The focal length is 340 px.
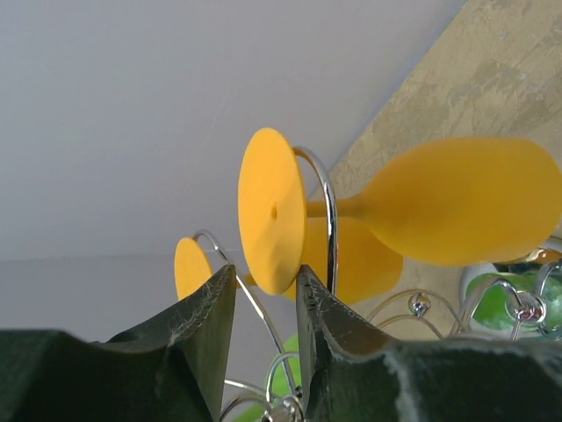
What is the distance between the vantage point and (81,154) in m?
0.403

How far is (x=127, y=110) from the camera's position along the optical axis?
383mm

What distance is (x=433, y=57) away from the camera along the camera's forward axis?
450 mm

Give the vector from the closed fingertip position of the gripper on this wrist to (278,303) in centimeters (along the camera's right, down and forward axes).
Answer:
(-0.5, 14.9, 51.4)

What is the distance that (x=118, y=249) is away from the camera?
560mm

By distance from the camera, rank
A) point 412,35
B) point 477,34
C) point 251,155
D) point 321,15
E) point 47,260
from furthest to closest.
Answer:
point 47,260, point 412,35, point 477,34, point 321,15, point 251,155

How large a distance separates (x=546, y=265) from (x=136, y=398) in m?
0.406

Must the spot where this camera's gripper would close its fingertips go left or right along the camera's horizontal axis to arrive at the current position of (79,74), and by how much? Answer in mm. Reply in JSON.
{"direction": "left", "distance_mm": 196}

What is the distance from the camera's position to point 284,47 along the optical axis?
1.297 ft

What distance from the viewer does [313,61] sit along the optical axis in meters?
0.423

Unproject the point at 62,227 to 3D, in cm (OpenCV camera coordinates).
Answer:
(-31.4, 1.9, 47.7)

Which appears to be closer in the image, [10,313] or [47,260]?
[10,313]

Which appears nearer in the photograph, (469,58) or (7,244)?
(469,58)

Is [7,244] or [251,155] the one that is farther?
[7,244]

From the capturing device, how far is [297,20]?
375 mm

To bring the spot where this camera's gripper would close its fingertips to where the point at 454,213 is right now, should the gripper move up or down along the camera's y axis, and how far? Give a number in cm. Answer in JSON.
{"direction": "up", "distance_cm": 2.5}

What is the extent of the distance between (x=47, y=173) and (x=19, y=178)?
0.029 metres

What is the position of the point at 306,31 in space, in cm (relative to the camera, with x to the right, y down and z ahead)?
(2.4, -20.9, 38.8)

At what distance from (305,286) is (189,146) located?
1.263 ft

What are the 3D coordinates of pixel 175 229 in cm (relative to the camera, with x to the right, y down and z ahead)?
(-18.8, 2.7, 58.1)

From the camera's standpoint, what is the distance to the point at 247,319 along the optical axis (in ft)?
1.990

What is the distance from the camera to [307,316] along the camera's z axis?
3.59 inches

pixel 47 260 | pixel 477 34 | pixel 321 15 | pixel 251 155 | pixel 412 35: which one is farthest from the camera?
pixel 47 260

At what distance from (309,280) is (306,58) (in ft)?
1.194

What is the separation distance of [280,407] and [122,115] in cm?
35.4

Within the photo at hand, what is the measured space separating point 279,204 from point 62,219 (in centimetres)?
44.4

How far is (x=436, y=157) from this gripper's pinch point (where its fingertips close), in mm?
113
